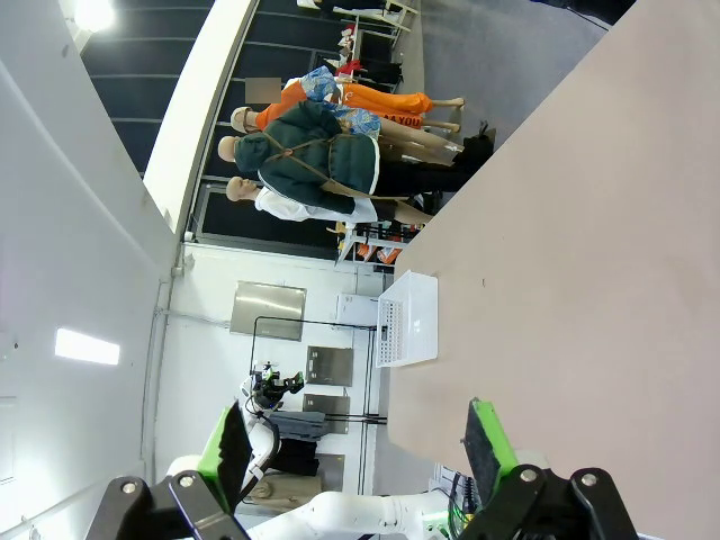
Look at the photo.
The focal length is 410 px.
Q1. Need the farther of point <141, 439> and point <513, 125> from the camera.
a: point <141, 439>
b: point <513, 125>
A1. a

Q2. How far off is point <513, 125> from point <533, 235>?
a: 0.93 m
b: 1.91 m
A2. b

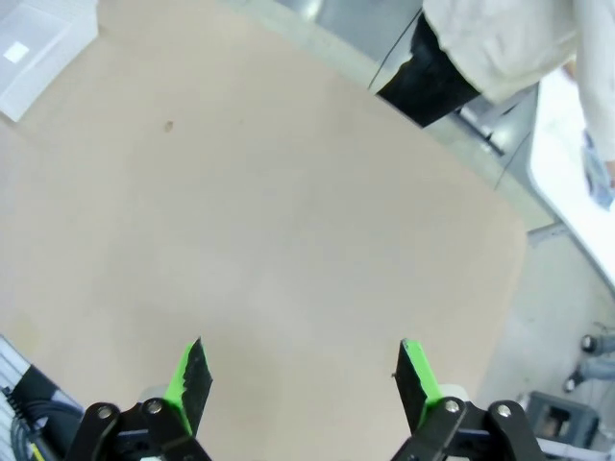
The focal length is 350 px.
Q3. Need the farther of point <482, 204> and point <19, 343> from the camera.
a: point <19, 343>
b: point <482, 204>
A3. b

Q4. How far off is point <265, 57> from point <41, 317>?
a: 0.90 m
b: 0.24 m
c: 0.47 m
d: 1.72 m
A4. c

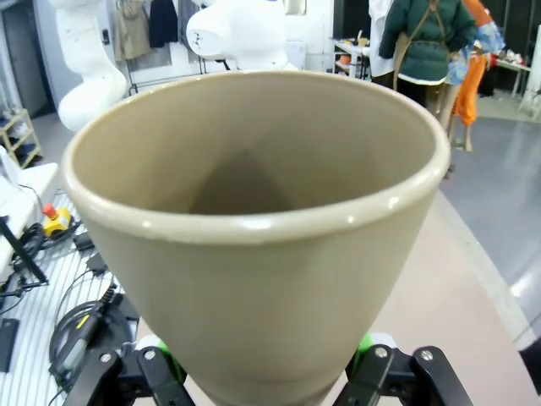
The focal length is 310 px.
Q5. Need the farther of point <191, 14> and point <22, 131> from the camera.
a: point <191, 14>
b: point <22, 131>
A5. a

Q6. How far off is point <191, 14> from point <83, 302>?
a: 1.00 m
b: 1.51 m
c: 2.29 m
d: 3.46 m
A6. d

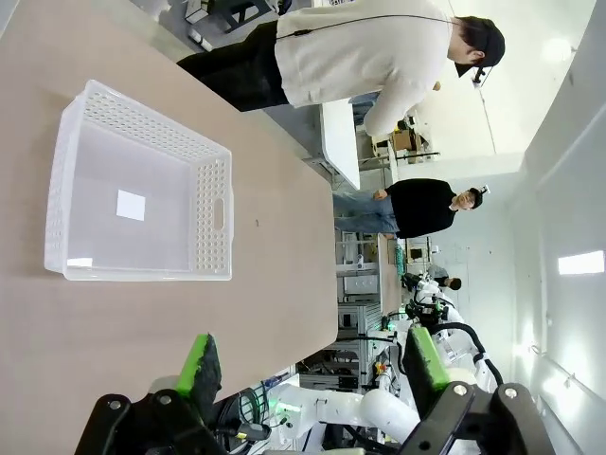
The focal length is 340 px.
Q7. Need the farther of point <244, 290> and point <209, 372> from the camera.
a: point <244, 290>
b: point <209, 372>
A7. a

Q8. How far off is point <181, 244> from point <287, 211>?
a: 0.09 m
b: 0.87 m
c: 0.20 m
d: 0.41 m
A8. d

